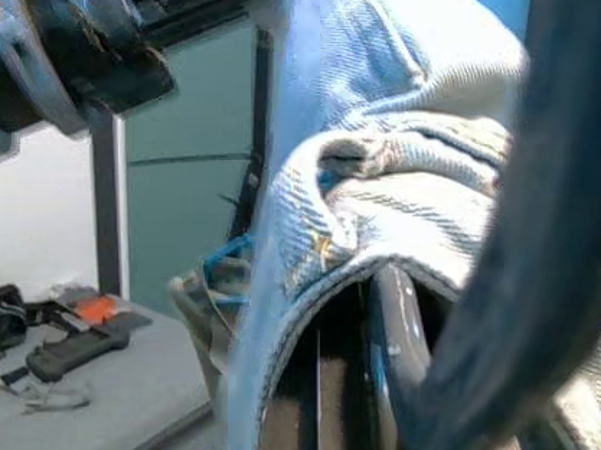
Prompt: If you measured from the camera, would the spot at pixel <75, 129> or the denim seen at <350, 156> be closer?
Response: The denim seen at <350, 156>, it seems.

Prompt: If you measured from the camera, would the spot at pixel <78, 303> or the spot at pixel <386, 313> be closer?
Response: The spot at pixel <386, 313>, it seems.

Prompt: If you measured from the camera, would the spot at pixel <72, 28> or the spot at pixel <306, 155> be closer?
Response: The spot at pixel <306, 155>, it seems.

